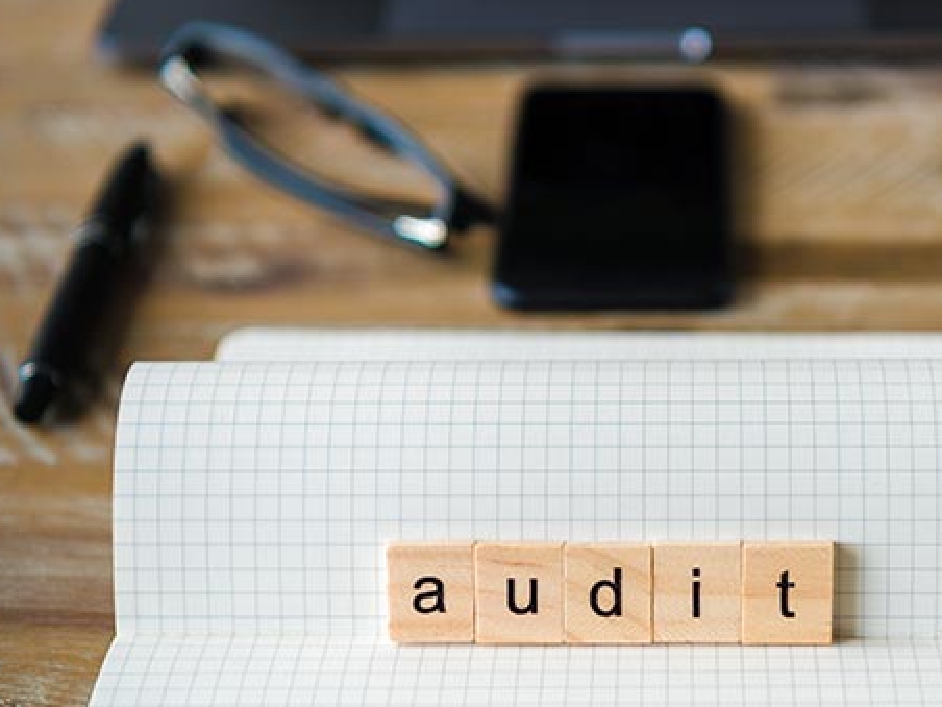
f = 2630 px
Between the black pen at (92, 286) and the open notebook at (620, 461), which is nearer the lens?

Comparing the open notebook at (620, 461) with the black pen at (92, 286), the nearer to the camera is the open notebook.

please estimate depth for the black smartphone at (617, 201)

The estimated depth of the black smartphone at (617, 201) from the camera is 72.9cm.

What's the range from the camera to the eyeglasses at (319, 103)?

The depth of the eyeglasses at (319, 103) is 79.0cm.

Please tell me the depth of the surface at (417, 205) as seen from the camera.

From the viewpoint of this photo, the surface at (417, 205) is 74.3cm away.

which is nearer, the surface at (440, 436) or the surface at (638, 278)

For the surface at (440, 436) versus the surface at (638, 278), closer to the camera is the surface at (440, 436).

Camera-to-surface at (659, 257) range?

The surface at (659, 257) has a depth from the camera of 71.1cm.

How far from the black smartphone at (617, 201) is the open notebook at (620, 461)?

The real-world distance between the open notebook at (620, 461) and the black smartphone at (617, 201) is approximately 15.9cm.

